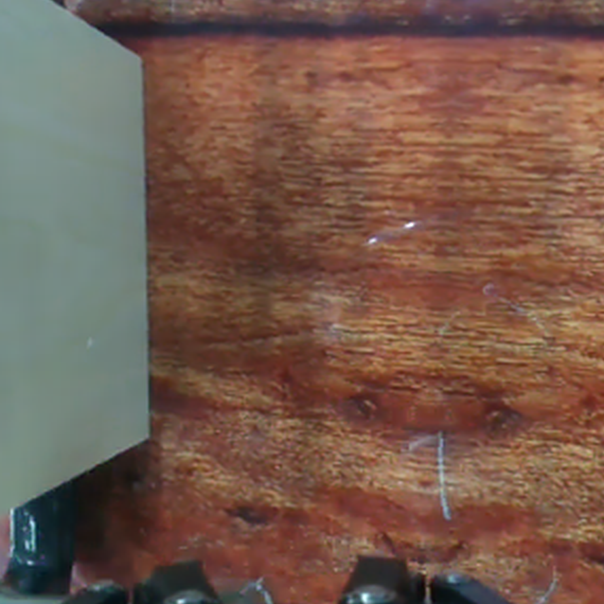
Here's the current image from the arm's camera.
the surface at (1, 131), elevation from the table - 128 mm
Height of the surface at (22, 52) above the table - 113 mm
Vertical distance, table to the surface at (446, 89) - 0 mm
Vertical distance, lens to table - 395 mm
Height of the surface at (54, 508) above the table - 27 mm
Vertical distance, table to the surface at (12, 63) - 120 mm
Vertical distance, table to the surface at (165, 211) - 0 mm
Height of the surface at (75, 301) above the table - 76 mm
